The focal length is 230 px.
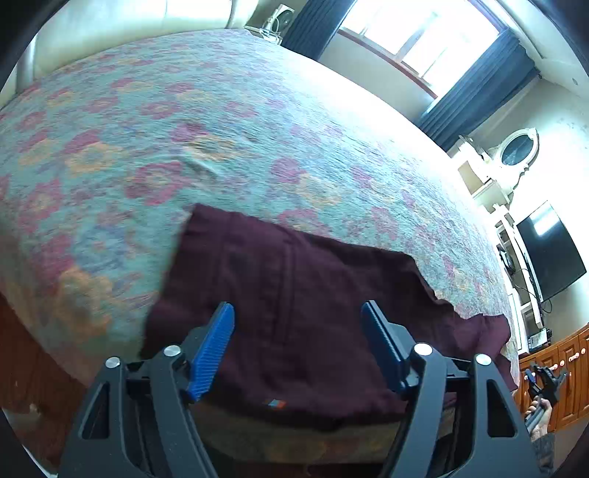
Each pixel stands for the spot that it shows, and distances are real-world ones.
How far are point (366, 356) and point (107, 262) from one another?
27.1 cm

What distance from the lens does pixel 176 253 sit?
0.617 ft

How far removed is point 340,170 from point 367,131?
34.8 cm

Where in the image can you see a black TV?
[552, 254]

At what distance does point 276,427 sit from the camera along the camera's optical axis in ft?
0.46

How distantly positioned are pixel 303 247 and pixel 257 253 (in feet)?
0.18

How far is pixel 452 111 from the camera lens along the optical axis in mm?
2018

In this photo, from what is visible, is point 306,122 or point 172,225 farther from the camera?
point 306,122

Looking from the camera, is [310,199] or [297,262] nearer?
[297,262]

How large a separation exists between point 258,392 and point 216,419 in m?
0.04

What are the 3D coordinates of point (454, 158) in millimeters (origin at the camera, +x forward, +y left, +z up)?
(2247, -2066, 1160)

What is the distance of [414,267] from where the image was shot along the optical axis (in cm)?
30.2

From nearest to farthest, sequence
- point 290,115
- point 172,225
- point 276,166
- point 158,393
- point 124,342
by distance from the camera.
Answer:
1. point 158,393
2. point 124,342
3. point 172,225
4. point 276,166
5. point 290,115

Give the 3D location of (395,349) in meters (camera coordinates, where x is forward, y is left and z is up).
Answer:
(0.075, -0.038, -0.040)

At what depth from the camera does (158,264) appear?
17.6 cm

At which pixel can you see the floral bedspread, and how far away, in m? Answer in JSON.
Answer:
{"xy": [221, 129], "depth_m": 0.312}

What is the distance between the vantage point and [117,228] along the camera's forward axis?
169mm

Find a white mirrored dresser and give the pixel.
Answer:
(515, 154)

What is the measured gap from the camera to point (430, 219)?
495 millimetres

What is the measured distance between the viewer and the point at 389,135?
728 mm
